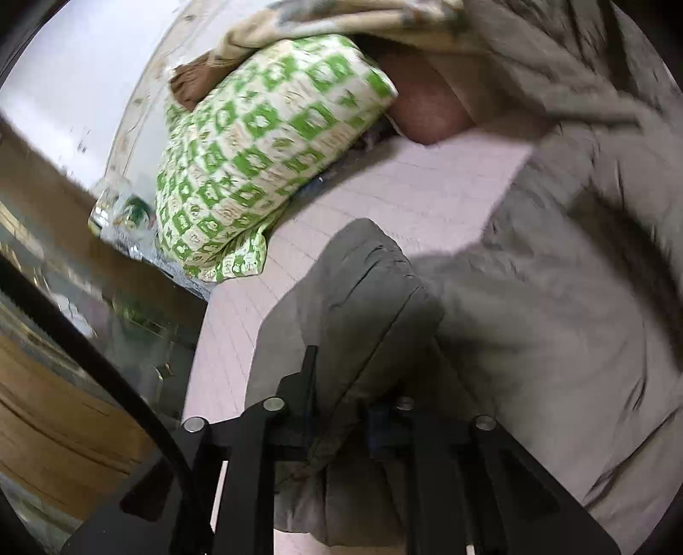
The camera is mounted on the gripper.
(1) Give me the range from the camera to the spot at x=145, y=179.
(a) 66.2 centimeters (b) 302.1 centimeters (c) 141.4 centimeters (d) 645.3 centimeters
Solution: (a)
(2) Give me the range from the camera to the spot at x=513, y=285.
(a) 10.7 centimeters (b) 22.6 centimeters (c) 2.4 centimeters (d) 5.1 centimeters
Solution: (a)
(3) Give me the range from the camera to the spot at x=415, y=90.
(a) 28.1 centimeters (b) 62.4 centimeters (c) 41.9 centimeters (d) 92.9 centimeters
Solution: (a)
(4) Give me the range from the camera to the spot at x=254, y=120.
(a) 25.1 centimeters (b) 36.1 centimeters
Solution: (a)
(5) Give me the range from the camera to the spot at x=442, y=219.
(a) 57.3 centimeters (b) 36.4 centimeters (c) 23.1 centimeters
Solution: (c)
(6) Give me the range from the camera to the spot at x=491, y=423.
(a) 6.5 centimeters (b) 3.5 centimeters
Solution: (a)
